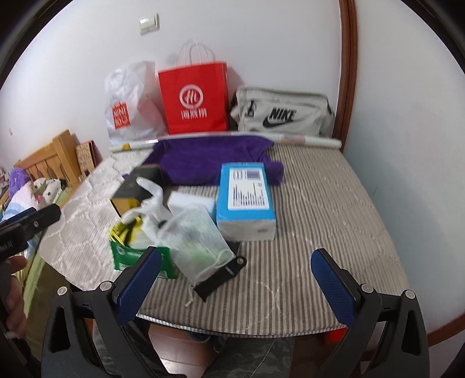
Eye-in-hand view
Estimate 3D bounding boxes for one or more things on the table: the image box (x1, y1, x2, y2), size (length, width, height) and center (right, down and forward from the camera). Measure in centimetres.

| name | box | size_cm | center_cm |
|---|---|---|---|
| blue and white box | [217, 163, 276, 241] | [14.8, 8.9, 6.2] | [2.3, 2.3, 32.8] |

